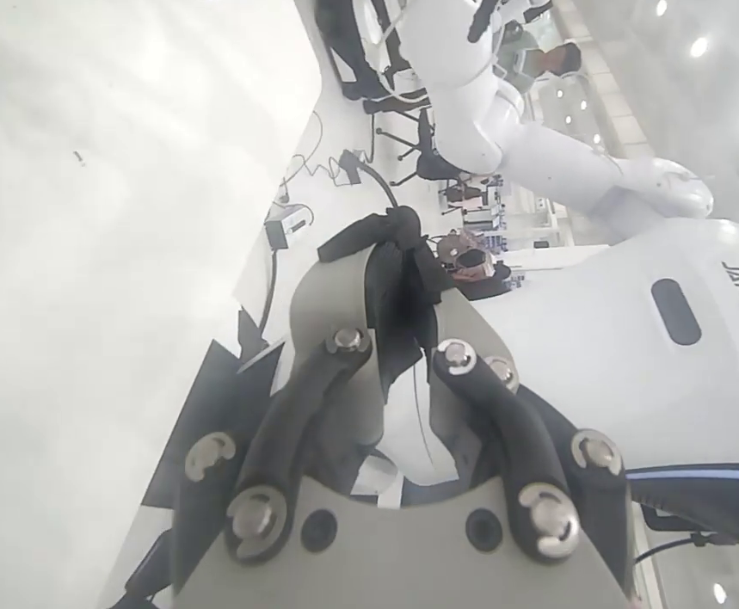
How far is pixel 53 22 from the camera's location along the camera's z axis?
301mm

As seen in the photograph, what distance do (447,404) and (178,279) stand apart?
390 millimetres

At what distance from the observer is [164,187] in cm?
39.8

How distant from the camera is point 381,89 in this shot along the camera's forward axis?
2.482m

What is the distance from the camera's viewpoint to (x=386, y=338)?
0.384 ft

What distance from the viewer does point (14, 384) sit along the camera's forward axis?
293 millimetres

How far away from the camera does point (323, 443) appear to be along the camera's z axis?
8.5 centimetres

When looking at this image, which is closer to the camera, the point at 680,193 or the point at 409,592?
the point at 409,592

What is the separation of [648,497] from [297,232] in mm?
1733

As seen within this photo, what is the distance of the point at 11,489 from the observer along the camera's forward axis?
295 mm

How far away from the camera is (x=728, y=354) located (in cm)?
29.0

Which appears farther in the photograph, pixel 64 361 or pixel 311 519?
pixel 64 361

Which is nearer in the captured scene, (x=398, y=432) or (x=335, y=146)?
(x=398, y=432)

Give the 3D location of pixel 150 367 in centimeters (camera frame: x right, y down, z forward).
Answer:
(-19.6, 5.3, 38.8)

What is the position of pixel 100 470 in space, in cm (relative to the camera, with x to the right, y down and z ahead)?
(-20.8, 12.6, 35.0)

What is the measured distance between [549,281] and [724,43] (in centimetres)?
590.7

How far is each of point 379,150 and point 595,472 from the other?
3459 mm
